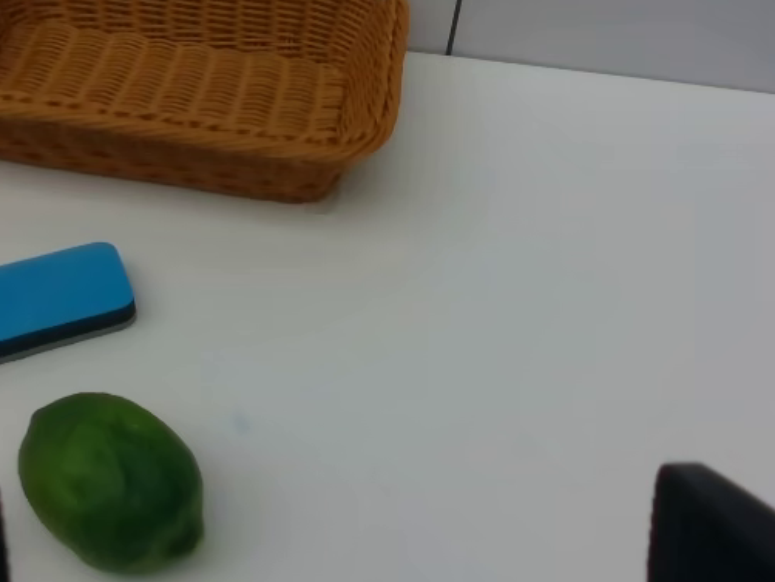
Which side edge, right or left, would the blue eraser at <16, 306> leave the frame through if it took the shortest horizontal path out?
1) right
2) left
2
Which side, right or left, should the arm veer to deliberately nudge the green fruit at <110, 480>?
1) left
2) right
1
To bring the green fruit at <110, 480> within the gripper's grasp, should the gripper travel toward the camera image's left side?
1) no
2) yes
2
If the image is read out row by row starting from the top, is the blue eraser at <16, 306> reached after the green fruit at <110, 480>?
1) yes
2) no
2
